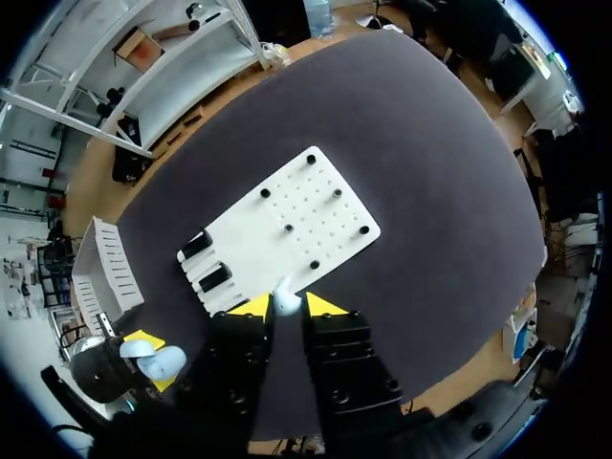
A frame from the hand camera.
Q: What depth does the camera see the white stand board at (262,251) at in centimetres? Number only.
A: 28.5
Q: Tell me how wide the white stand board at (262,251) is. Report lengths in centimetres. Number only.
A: 15.8
